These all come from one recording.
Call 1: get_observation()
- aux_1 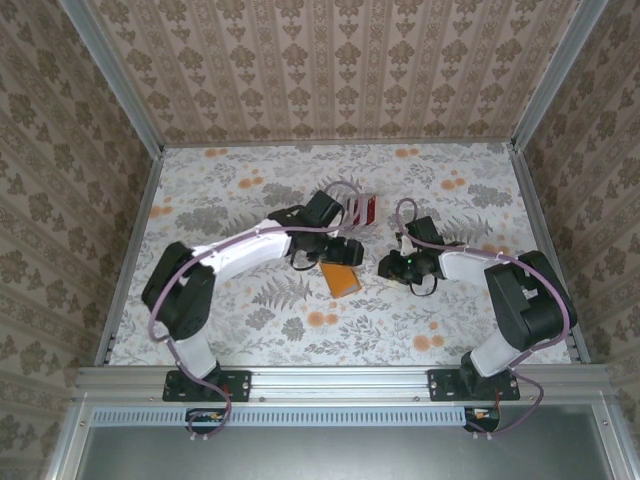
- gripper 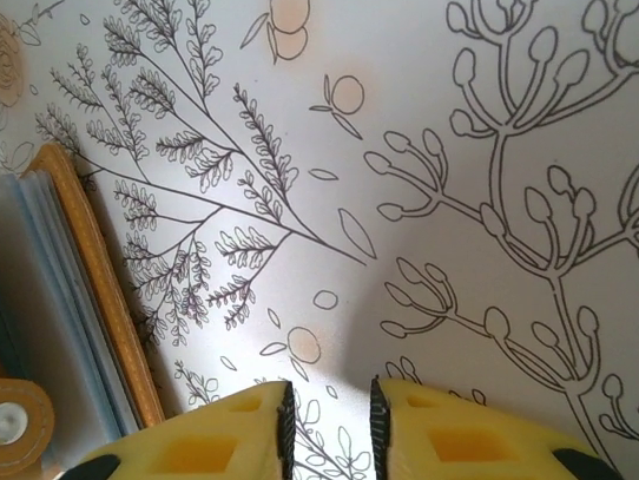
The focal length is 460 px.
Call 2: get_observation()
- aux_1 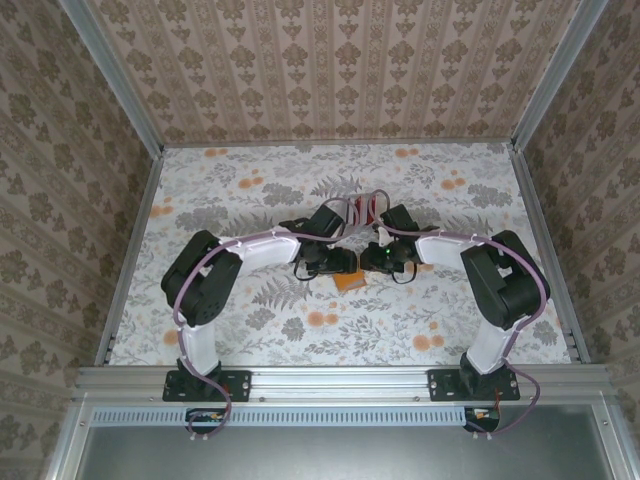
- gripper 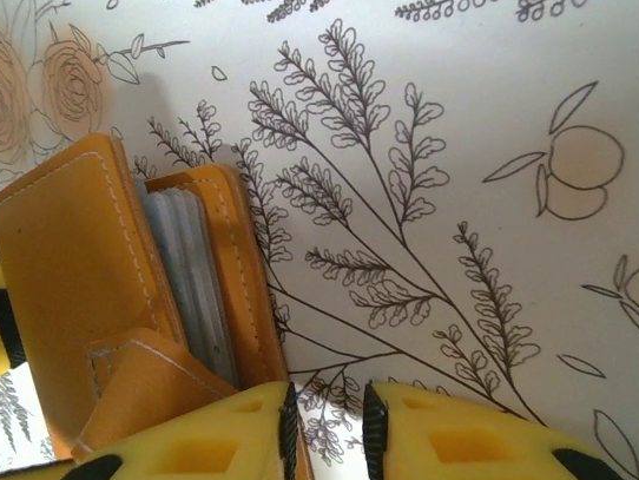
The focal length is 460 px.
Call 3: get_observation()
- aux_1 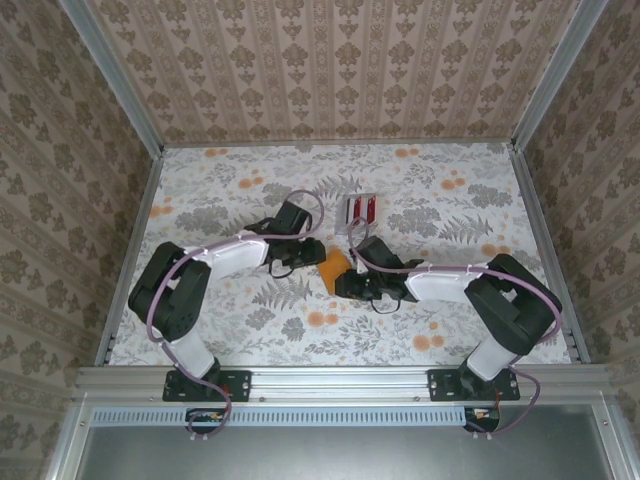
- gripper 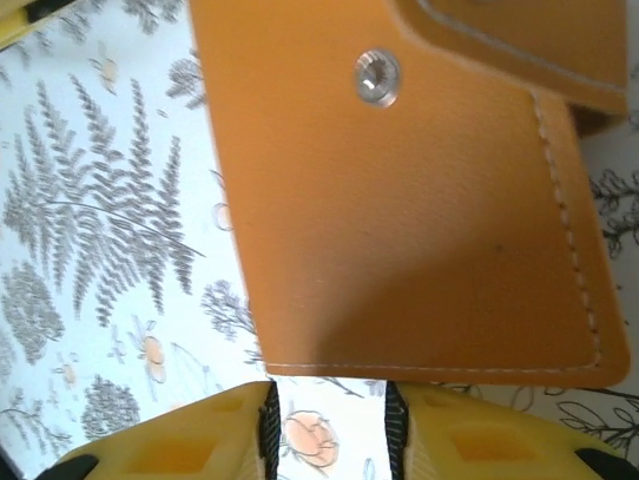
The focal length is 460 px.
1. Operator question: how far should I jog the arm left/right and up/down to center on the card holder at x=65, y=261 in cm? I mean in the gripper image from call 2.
5.8 centimeters to the left, then 2.2 centimeters up
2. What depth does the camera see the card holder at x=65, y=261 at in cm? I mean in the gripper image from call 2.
10.0 centimeters
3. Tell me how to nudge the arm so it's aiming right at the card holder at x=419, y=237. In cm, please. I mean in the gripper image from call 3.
1.4 centimeters to the right, then 3.7 centimeters up
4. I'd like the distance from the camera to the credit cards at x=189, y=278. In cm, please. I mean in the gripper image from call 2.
9.5 centimeters
